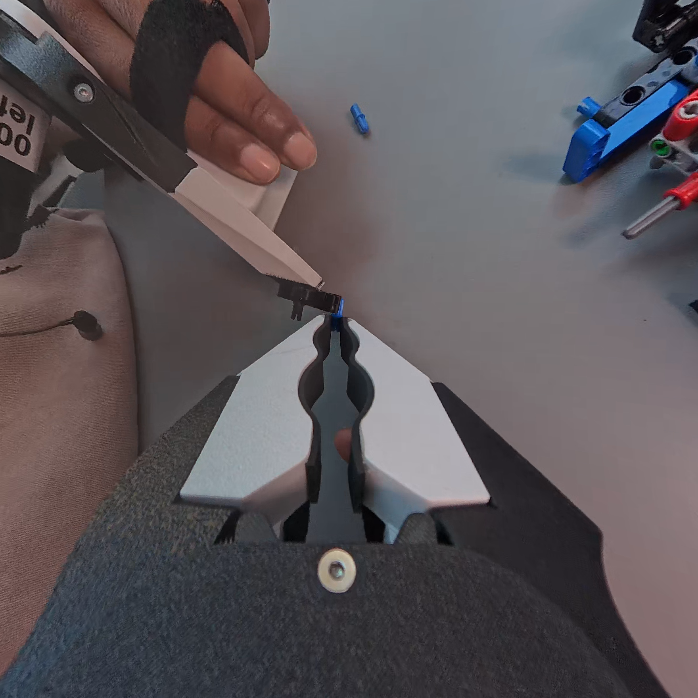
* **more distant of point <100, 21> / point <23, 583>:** point <23, 583>
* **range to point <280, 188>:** 6.2 inches
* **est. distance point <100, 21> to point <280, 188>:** 3.1 inches
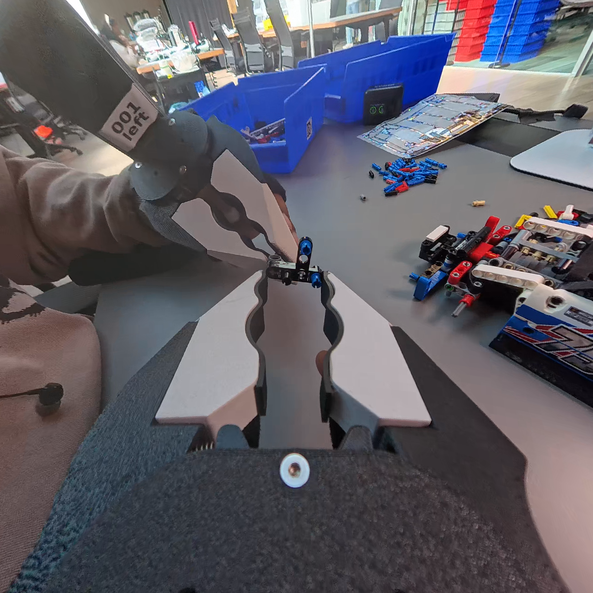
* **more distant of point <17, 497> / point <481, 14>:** point <481, 14>
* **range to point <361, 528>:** 1.7 inches
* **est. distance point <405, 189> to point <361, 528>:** 14.9 inches
